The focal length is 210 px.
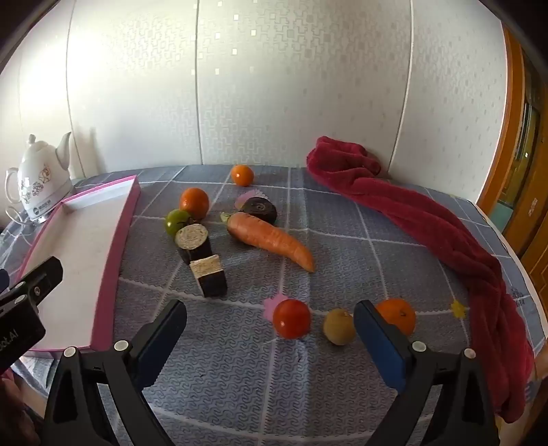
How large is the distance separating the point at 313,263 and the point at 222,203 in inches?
6.24

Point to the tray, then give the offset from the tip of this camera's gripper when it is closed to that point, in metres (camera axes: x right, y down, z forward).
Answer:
(113,240), offset (-0.169, -0.036, 0.053)

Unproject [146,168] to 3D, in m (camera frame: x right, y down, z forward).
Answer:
(-0.282, -0.164, 0.405)

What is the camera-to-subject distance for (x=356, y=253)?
0.724 feet

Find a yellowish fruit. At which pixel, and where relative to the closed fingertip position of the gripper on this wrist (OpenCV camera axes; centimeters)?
(338, 326), offset (4.9, 2.6, 0.9)

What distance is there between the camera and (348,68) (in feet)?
0.844

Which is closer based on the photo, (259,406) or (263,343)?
(259,406)

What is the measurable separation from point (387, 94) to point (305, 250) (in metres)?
0.346

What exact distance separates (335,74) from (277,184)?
0.231 m

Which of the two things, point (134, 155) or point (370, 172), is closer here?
point (370, 172)

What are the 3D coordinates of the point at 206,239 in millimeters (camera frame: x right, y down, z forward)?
(-61, 0, 196)

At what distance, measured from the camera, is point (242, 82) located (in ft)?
0.959

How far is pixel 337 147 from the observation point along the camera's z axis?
314mm

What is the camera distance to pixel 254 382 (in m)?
0.123

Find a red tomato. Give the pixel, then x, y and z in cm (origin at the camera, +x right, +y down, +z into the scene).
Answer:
(292,318), at (1.6, 5.6, 14.1)

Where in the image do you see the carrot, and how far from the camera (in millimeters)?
(271,240), 207 millimeters

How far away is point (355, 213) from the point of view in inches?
11.06

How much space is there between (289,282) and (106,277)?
0.176m

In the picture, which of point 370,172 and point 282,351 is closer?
point 282,351

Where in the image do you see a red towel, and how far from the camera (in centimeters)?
(428, 219), 21.8 centimeters

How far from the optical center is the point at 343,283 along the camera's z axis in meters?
0.192

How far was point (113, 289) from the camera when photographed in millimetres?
161
